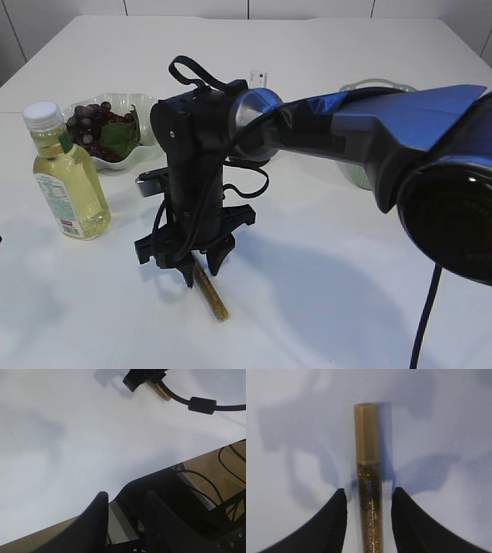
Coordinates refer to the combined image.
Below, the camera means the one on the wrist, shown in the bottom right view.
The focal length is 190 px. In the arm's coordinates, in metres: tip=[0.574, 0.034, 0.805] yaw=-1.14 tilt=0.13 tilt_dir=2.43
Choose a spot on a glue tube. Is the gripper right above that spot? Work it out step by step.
Glue tube: at (368, 484)
Spot straight below the gripper: (368, 493)
Error right in the picture ≈ 0.001 m
Error up in the picture ≈ 0.013 m
Picture right, in the arm's axes = (cos(yaw), sin(yaw)) = (cos(-1.14), sin(-1.14)) = (0.418, -0.909)
Picture up, in the arm's axes = (-sin(yaw), cos(yaw)) = (0.909, 0.418)
Move = error right × picture right + error up × picture up = 0.001 × (0.418, -0.909) + 0.013 × (0.909, 0.418) = (0.012, 0.005) m
Goal = tip + move = (0.574, 0.034) + (0.012, 0.005) = (0.586, 0.039) m
Distance to move = √(0.012² + 0.005²) = 0.013 m
Lined up (within 0.02 m)? 0.013 < 0.02, so yes
